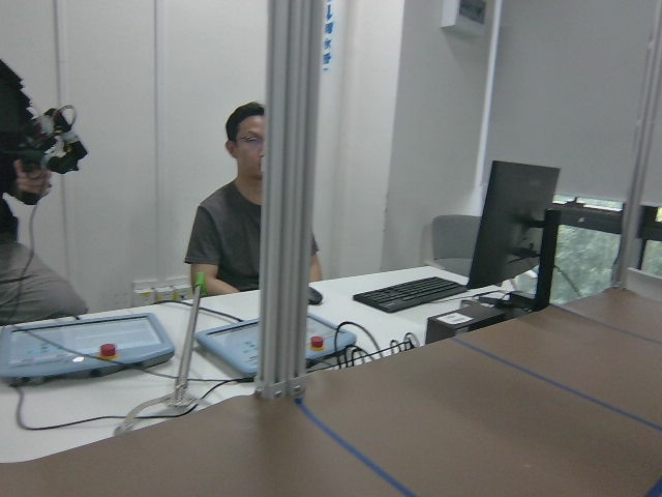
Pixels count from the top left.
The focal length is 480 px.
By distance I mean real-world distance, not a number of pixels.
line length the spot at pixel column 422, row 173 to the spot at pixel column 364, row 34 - 0.80 metres
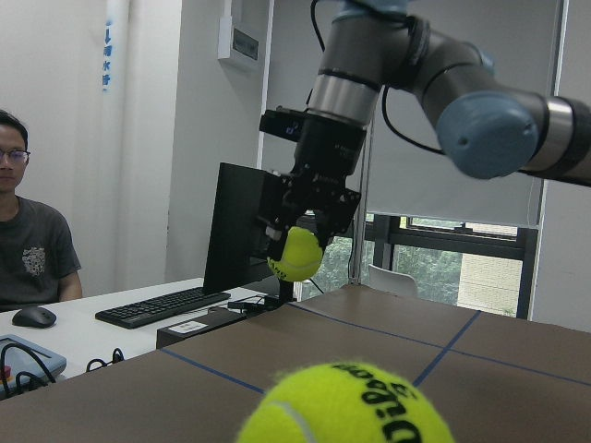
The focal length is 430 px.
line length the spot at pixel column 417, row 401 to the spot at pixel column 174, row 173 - 2.35 metres
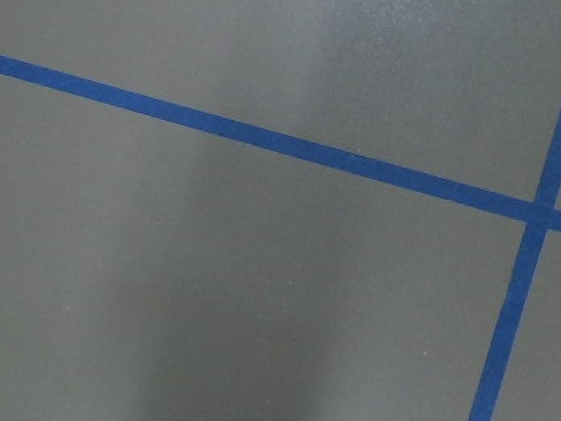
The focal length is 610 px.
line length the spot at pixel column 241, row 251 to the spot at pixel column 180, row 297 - 0.04 metres
